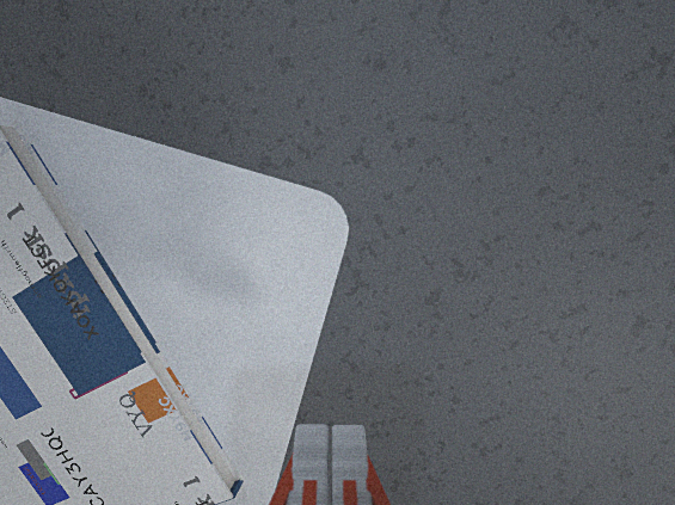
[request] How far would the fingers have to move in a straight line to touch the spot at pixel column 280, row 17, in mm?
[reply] 120 mm
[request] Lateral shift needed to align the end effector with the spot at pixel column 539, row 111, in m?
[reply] 0.060 m right
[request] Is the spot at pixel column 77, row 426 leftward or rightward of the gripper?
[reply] left
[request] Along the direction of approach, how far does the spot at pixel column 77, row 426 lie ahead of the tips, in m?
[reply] 0.048 m
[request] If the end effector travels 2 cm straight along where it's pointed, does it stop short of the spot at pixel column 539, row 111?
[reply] yes
